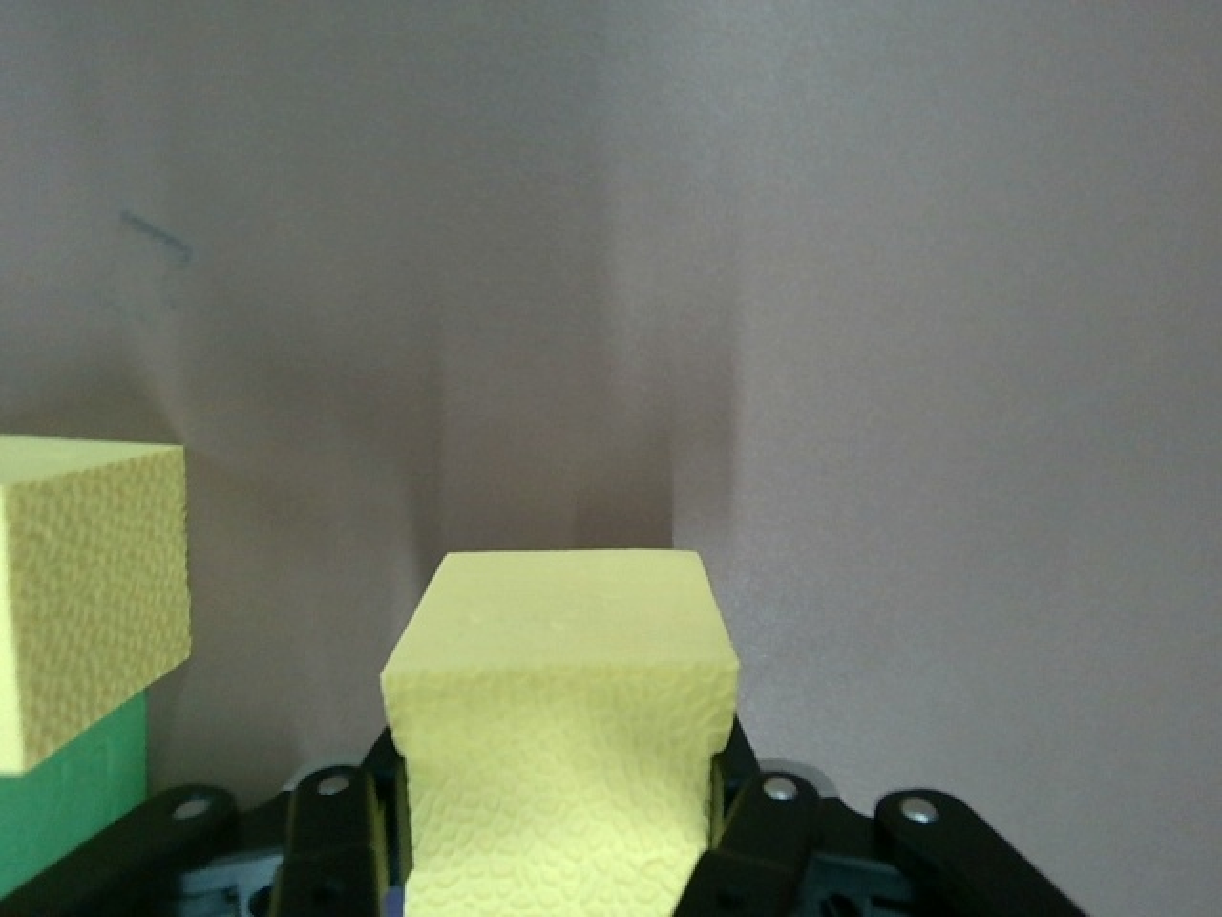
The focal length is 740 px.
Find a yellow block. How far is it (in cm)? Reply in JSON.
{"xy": [562, 682], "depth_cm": 12.4}
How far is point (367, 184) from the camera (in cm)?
18.9
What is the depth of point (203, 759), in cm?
21.3
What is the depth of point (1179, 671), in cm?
20.8
